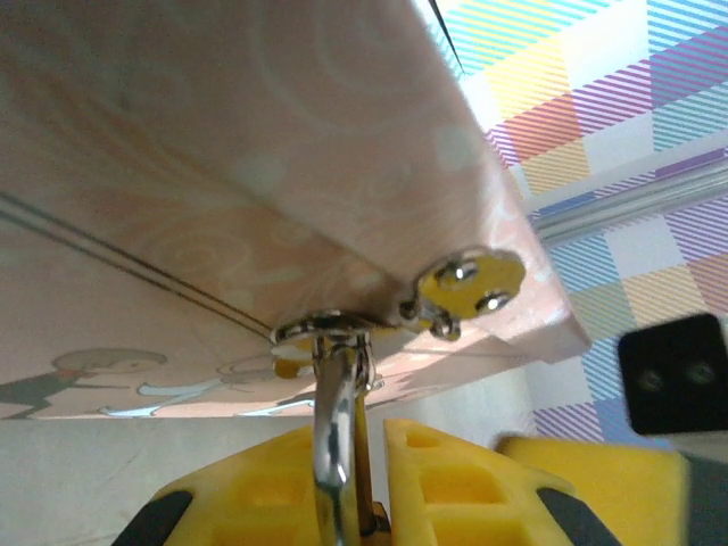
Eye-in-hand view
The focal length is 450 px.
Please tell me the depth of pixel [482, 96] as seen from the camera. -> 0.560 meters.
Pixel [270, 455] vs pixel [693, 21], which is nearer the lens? -> Pixel [270, 455].
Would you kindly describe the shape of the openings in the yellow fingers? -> The openings are roughly rectangular with rounded corners.
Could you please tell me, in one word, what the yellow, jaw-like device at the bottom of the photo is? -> Gripper
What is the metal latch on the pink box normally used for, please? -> Keeping the box closed
